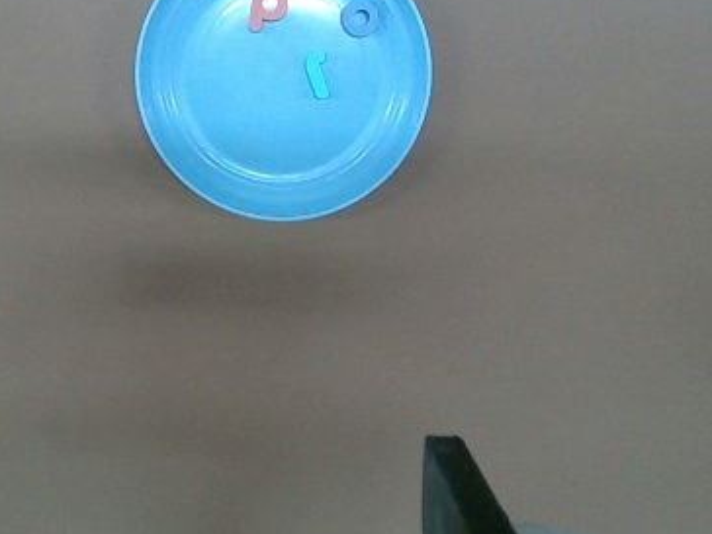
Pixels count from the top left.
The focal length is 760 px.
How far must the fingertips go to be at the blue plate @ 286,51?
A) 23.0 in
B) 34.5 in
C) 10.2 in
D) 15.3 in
D)
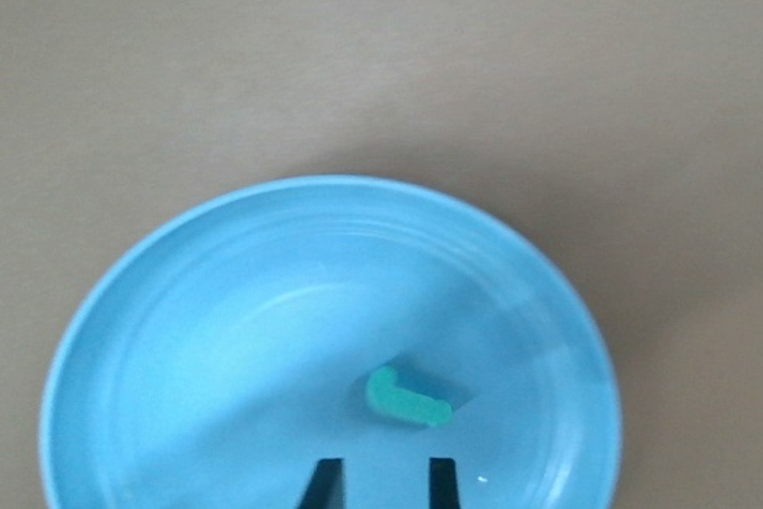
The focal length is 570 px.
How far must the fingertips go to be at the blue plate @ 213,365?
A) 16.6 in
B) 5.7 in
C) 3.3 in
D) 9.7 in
C)
